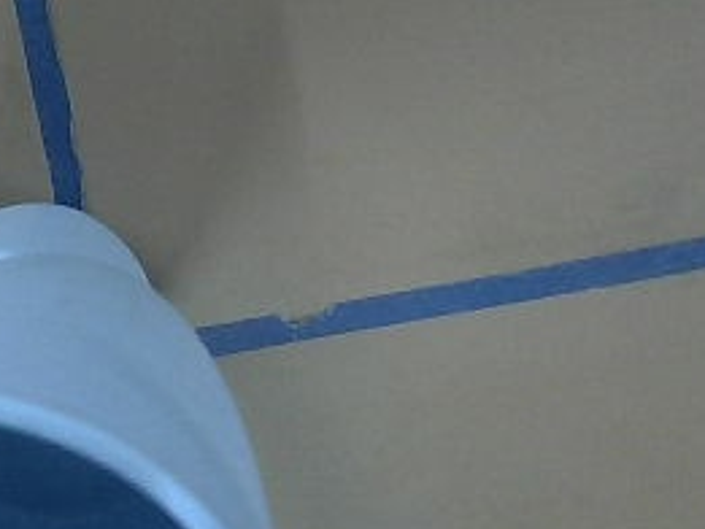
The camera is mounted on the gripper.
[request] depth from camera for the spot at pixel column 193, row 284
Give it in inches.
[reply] 14.2 in
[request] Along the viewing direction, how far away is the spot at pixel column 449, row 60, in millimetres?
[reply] 354 mm
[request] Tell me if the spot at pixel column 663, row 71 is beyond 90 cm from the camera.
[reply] No
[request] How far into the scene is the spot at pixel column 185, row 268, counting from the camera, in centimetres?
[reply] 36.0 cm
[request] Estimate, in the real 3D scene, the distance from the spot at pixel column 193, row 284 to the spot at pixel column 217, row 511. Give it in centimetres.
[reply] 23.2 cm
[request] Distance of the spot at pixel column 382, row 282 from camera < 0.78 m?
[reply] Yes
